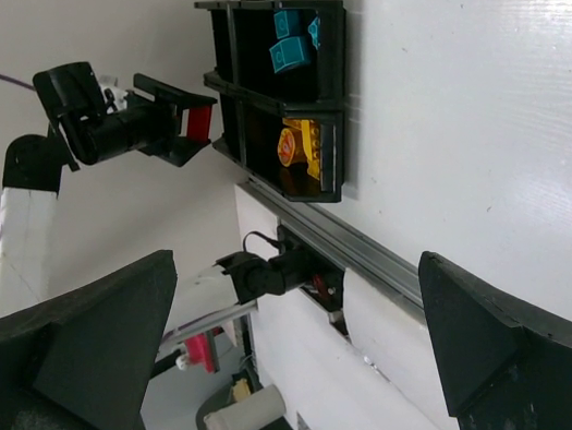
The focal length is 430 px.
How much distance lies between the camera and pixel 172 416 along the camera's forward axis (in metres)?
2.87

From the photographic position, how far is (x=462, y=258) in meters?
0.43

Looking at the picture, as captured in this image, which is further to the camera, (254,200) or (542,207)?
(254,200)

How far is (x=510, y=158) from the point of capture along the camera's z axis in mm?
350

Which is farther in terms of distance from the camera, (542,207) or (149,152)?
(149,152)

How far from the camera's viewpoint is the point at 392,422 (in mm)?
644

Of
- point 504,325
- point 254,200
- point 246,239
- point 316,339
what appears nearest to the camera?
point 504,325

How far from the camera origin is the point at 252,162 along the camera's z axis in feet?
2.17

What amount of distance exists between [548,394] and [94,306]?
0.09m

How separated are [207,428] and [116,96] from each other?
0.78 meters

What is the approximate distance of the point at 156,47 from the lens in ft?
2.50

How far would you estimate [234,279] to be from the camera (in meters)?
0.66

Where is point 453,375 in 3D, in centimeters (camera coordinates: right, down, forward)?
(4.4, 4.2, 11.0)

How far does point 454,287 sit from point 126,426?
93 millimetres

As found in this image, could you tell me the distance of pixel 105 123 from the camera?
543 mm

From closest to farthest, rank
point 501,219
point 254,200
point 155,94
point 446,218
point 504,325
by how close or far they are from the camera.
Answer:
point 504,325 < point 501,219 < point 446,218 < point 155,94 < point 254,200

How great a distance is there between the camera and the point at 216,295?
64.4 centimetres

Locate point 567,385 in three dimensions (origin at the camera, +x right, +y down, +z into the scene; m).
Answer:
(0.041, 0.025, 0.060)

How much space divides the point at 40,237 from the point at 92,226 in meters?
0.32

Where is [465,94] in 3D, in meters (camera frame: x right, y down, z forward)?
(0.161, -0.108, 0.371)

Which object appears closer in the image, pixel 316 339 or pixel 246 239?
pixel 316 339

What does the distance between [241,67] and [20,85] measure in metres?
0.36

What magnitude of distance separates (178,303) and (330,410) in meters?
0.42
